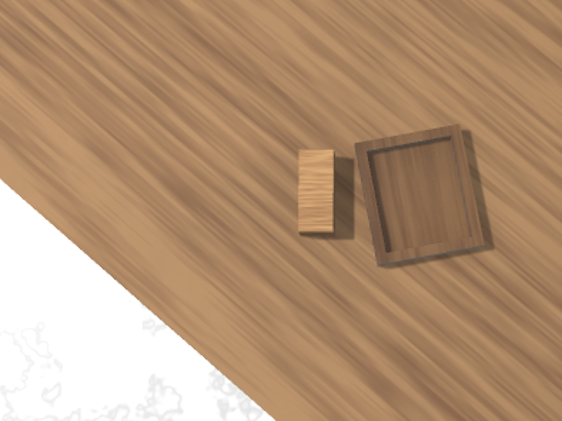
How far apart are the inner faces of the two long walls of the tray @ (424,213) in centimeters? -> 6 cm
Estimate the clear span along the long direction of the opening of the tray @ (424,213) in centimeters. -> 7 cm
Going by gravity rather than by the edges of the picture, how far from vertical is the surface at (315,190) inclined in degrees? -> 90 degrees
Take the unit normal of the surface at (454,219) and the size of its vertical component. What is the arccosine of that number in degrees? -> 0 degrees
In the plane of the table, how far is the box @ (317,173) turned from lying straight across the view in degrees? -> 89 degrees
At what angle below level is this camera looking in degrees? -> 80 degrees
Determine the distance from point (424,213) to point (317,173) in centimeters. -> 7 cm
